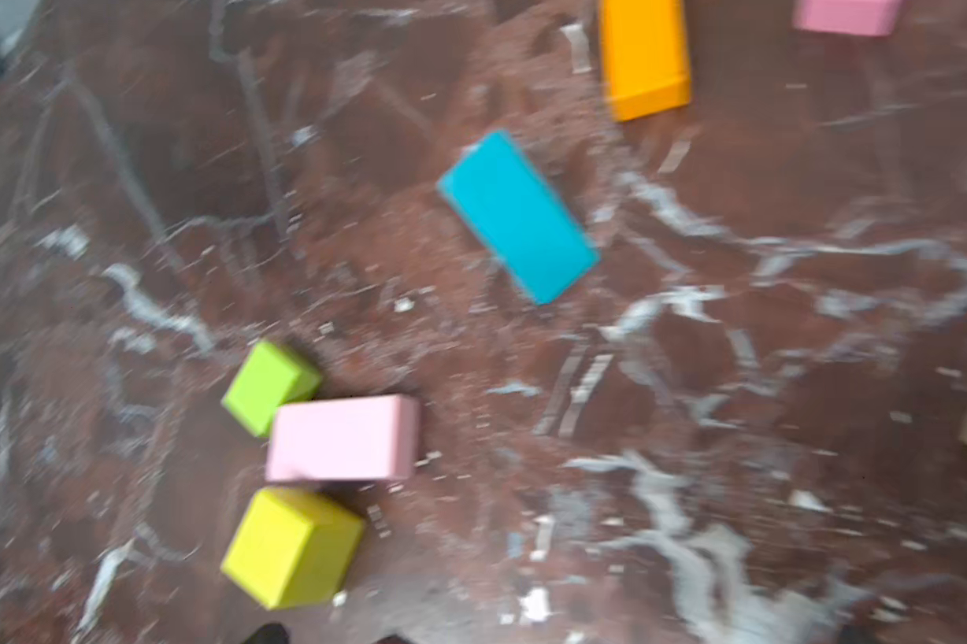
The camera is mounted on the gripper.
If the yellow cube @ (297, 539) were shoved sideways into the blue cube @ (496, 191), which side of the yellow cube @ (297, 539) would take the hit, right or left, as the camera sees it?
right

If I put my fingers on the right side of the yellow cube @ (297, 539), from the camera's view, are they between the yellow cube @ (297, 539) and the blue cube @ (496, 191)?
yes

